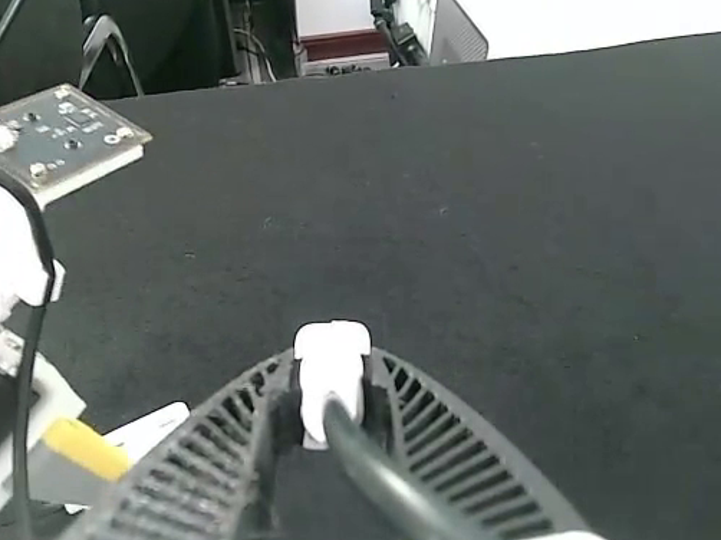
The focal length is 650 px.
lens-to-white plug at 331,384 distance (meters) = 0.121
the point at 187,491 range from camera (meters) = 0.091
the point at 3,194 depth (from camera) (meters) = 0.161
